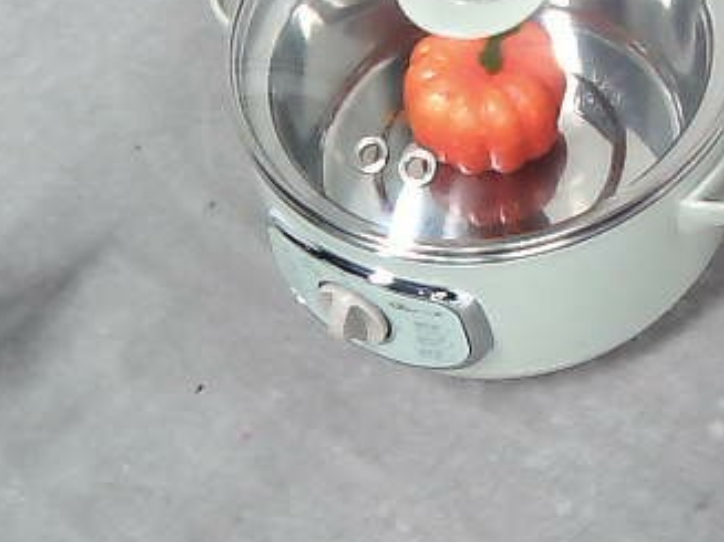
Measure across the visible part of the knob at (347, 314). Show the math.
Physical span ~ 3.6 cm
Endpoints: (320, 301), (388, 335)
Span in pixels = sqrt((388 - 320)**2 + (335 - 301)**2) = 76 px
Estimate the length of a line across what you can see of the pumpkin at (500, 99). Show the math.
Physical span ~ 7.8 cm
Endpoints: (406, 112), (563, 91)
Span in pixels = sqrt((563 - 406)**2 + (112 - 91)**2) = 158 px
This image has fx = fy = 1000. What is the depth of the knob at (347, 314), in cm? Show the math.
Distance = focal length * physical span / span in pixels = 1000 * 3.6 / 76 = 47.4 cm
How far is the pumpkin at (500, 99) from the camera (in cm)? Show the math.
Distance = focal length * physical span / span in pixels = 1000 * 7.8 / 158 = 49.4 cm
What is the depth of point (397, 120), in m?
0.553
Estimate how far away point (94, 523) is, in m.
0.540
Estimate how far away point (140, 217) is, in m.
0.615
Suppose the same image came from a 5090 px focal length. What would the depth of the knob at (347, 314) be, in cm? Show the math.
Distance = focal length * physical span / span in pixels = 5090 * 3.6 / 76 = 241.1 cm
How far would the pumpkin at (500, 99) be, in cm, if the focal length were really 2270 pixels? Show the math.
Distance = focal length * physical span / span in pixels = 2270 * 7.8 / 158 = 112.1 cm
